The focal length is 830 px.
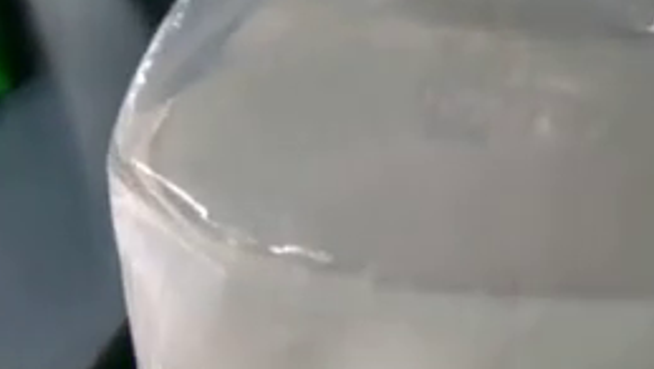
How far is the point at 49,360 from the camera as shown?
12.98 inches

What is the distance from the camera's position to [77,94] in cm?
44.9

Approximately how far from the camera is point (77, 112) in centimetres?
43.8

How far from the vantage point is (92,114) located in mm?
435

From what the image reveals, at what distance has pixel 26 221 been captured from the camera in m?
0.386

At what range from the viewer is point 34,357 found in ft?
1.086
